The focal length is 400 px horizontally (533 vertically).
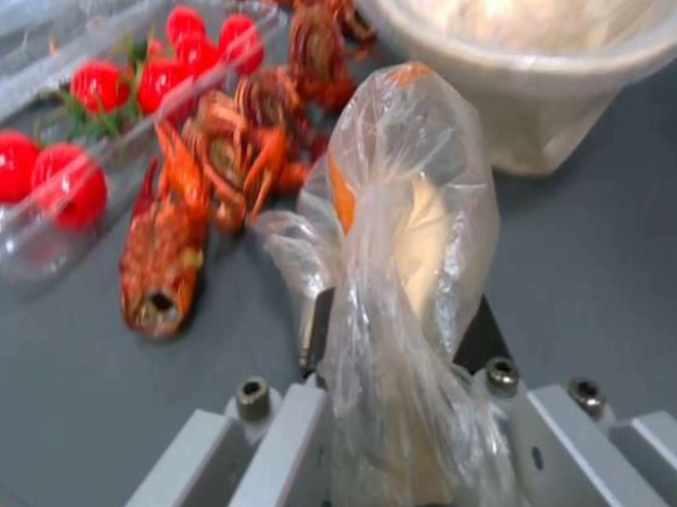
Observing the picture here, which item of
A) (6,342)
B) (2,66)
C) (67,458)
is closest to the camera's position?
(67,458)

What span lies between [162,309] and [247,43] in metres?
0.13

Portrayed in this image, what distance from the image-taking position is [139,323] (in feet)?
0.43

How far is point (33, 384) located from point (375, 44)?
0.725 feet

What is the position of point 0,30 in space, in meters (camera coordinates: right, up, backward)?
(-0.253, 0.125, -0.314)

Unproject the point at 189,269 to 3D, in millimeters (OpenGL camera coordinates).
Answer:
(-50, -4, -135)

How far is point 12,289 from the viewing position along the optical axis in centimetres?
16.5

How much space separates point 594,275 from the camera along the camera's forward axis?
14.6 cm

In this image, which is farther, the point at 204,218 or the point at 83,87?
the point at 83,87

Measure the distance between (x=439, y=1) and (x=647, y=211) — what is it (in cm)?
12.3

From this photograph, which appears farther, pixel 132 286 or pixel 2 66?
pixel 2 66

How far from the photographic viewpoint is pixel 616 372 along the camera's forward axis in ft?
0.40

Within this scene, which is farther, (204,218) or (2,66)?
(2,66)

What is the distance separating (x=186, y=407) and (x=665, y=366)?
15.7cm

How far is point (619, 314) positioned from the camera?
135 mm

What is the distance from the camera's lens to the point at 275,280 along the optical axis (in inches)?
6.32

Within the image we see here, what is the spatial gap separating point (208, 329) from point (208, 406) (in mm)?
25

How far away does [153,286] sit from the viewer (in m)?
0.13

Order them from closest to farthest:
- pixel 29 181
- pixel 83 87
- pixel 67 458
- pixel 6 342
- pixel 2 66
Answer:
pixel 67 458 → pixel 6 342 → pixel 29 181 → pixel 83 87 → pixel 2 66

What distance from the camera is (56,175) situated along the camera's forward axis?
165mm

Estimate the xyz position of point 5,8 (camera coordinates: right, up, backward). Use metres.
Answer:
(-0.247, 0.137, -0.311)

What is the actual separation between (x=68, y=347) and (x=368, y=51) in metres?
0.20

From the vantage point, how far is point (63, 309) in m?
0.16
